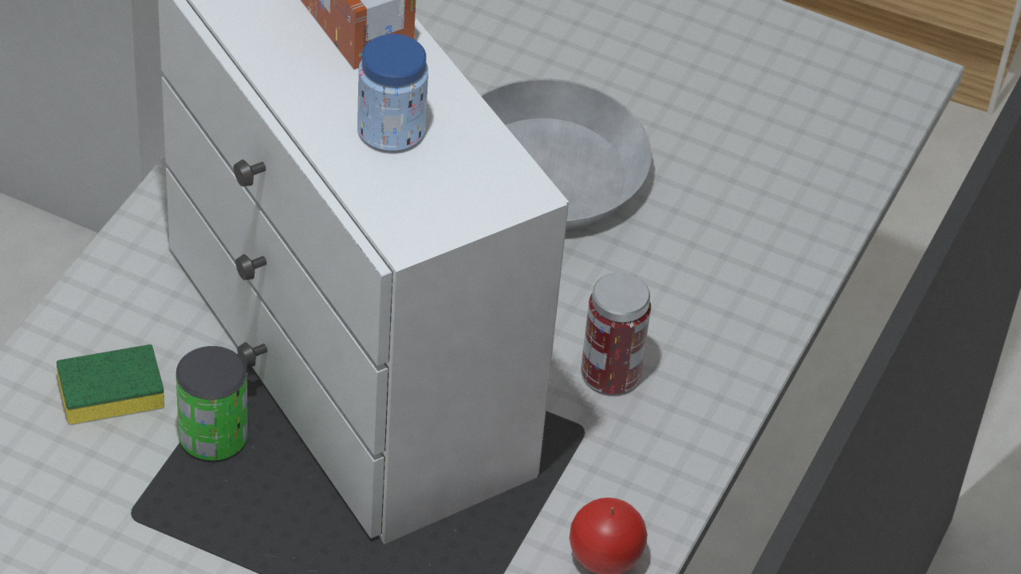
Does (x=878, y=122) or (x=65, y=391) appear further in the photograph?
(x=878, y=122)

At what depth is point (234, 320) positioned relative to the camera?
296.7 cm

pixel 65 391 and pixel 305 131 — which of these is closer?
pixel 305 131

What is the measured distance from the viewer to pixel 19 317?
4.14 meters

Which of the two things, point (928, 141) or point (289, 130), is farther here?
point (928, 141)

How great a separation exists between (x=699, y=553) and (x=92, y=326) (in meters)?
1.22

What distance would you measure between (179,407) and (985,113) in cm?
213.3

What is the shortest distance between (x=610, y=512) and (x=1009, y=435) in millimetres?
1479

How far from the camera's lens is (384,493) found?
276.6 centimetres

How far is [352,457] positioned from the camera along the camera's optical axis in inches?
109.38

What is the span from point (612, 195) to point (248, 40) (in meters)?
0.62

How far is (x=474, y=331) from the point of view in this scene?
265.0cm

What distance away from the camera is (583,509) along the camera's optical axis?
110.15 inches

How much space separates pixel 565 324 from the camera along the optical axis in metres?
3.05

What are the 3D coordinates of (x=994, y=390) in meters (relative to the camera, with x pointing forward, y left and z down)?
(4.167, -0.747, 0.160)

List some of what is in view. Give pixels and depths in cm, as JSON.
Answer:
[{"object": "can", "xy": [212, 402], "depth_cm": 281.1}, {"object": "sponge", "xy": [110, 383], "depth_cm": 291.3}]

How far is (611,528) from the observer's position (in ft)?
9.09

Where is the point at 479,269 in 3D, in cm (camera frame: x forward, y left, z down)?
(258.5, 2.9, -1.6)
